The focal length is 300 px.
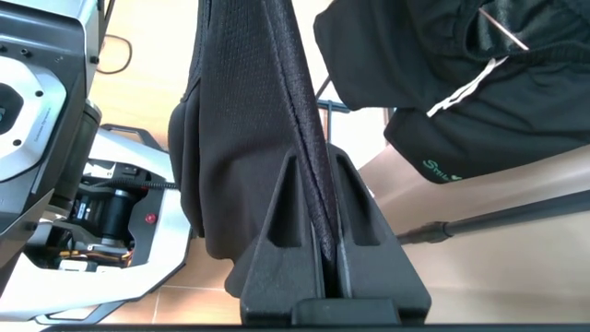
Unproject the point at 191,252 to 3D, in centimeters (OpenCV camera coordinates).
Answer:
(-41.2, 34.5, 118.7)

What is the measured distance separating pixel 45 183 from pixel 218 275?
36.99 inches

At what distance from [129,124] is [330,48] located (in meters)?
0.950

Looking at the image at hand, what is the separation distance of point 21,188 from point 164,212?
607 mm

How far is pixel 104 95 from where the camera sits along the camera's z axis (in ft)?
4.053

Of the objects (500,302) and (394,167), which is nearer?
(500,302)

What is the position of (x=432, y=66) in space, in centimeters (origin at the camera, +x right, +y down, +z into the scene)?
(24.3, -17.4, 52.3)

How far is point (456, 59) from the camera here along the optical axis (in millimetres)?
485

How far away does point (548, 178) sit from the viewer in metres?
0.567

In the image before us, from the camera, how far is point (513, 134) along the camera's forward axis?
514mm

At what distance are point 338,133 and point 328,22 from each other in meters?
0.894

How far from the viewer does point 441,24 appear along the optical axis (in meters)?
0.448

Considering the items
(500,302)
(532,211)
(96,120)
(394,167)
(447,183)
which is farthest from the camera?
(394,167)

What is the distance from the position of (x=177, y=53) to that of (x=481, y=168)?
130.2 cm

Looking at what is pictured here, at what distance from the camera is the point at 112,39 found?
1318 mm

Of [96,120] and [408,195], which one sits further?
[408,195]

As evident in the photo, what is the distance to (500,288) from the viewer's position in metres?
0.677

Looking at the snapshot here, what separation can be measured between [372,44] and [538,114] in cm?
30.4

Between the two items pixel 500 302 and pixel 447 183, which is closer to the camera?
pixel 500 302

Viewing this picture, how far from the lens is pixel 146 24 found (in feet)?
4.450

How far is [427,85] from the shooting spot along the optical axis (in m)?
0.567

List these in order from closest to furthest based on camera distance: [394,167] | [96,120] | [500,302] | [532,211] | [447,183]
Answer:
1. [532,211]
2. [96,120]
3. [500,302]
4. [447,183]
5. [394,167]

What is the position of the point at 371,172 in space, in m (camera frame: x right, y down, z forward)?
(0.345, 0.032, 1.350)
